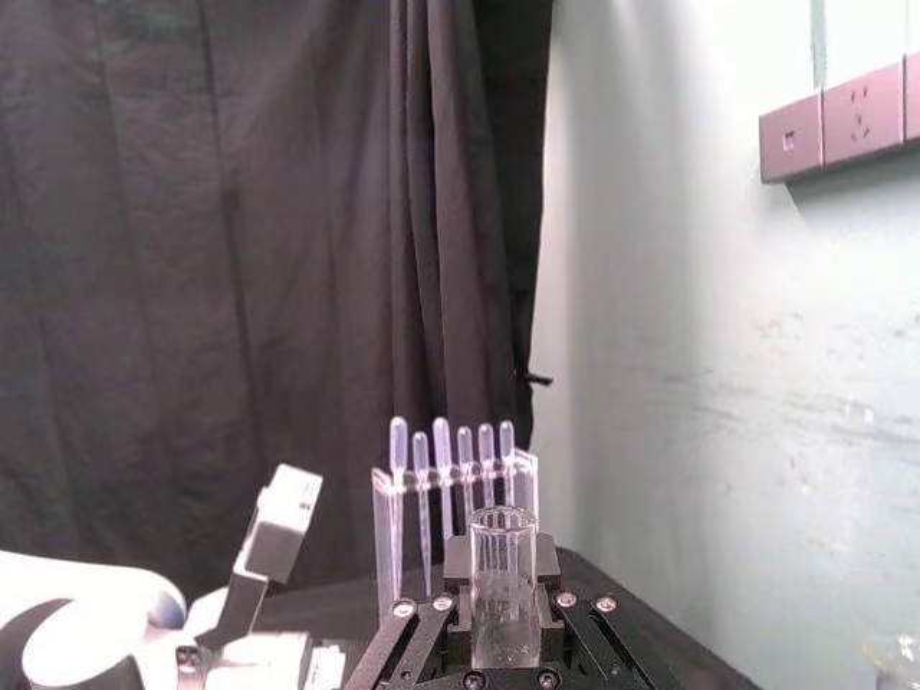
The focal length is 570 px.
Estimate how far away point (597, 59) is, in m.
1.127
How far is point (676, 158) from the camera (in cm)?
94.4
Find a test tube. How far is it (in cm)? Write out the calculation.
Pixel: (493, 626)
Endpoints: (472, 587), (535, 586)
Apparent size = sqrt((535 - 472)^2 + (587 - 586)^2) = 63 px
Real size ≈ 1.6 cm
Depth = focal length * real size / apparent size = 570 * 1.6 / 63 = 14.5 cm
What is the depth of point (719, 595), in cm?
93.2
